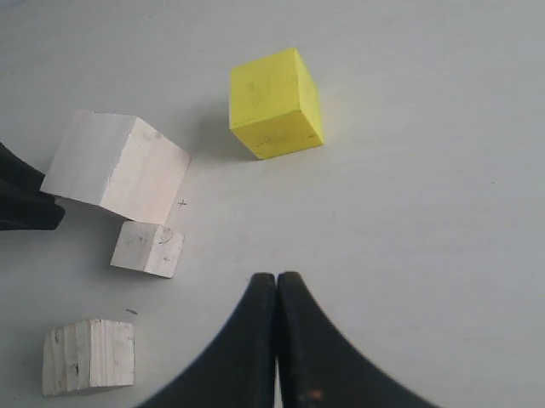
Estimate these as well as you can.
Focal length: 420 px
From the fingertips, the distance to the small cube at (88, 353) comes to 262 millimeters.
The arm's lateral step to align the jaws with the large cube at (114, 165) is 124 millimeters left.
Measured from the camera, the yellow cube at (275, 118) is 321 millimeters away.
The fingertips would draw even with the large cube at (114, 165) after a forward move of 224 millimeters.
